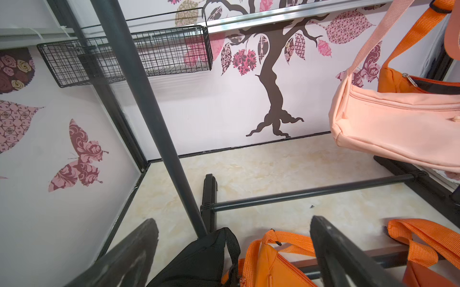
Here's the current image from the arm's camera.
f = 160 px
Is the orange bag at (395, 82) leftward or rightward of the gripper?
The lateral correction needed for the orange bag at (395, 82) is to the right.
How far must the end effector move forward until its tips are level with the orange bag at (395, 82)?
Counting only the direction the gripper points, the orange bag at (395, 82) is ahead of the jaw tips by 9.5 inches.
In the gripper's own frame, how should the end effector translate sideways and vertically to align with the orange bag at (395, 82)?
Aligning the claw with the orange bag at (395, 82) in the tool frame takes 11.8 inches right and 1.6 inches up.
